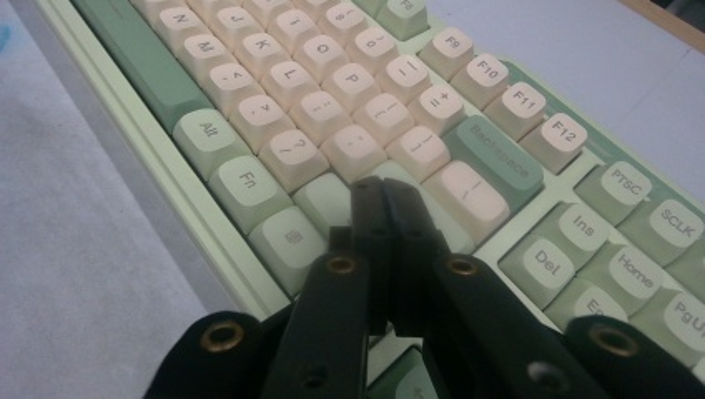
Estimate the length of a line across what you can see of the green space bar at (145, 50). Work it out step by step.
Real size ≈ 1.8 cm
Opposite edges: (121, 69), (160, 40)
Apparent size = √((160 − 121)² + (69 − 40)²) = 49 px
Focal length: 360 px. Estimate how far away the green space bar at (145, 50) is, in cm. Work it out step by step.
Distance from the camera = focal length × real size ÷ apparent size = 360 × 1.8 ÷ 49 = 13.2 cm
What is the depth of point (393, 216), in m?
0.083
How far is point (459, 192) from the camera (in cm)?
11.8
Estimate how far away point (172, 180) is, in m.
0.116
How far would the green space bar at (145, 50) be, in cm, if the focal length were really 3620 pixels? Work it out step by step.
Distance from the camera = focal length × real size ÷ apparent size = 3620 × 1.8 ÷ 49 = 133.0 cm
